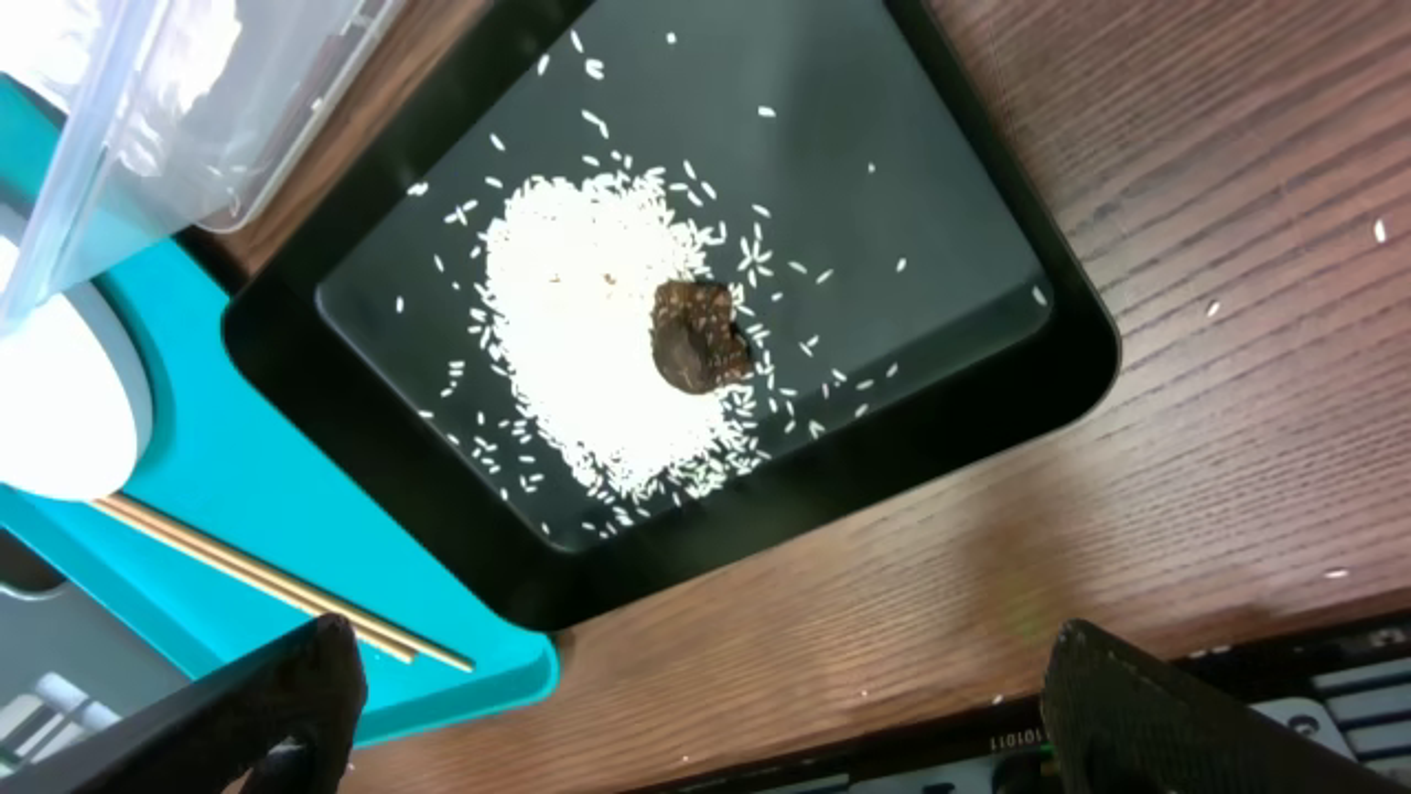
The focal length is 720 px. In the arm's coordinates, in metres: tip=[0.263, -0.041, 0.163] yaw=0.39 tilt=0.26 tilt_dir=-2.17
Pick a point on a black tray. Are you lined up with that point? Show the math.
Black tray: at (993, 327)
Where the gripper would land: (817, 225)
Offset right in the picture ~ 0.062 m
Offset up in the picture ~ -0.031 m
Picture right, in the arm's axes = (cos(yaw), sin(yaw)) = (cos(0.39), sin(0.39)) = (0.925, 0.380)
Picture up, in the arm's axes = (-sin(yaw), cos(yaw)) = (-0.380, 0.925)
Move = offset right * picture right + offset up * picture up = 0.062 * (0.925, 0.380) + (-0.031) * (-0.380, 0.925) = (0.069, -0.005) m
Goal = tip + move = (0.263, -0.041) + (0.069, -0.005) = (0.332, -0.046) m
Length of the move = sqrt(0.069**2 + (-0.005)**2) = 0.069 m
Lined up (within 0.02 m)? 0.069 >= 0.02, so no
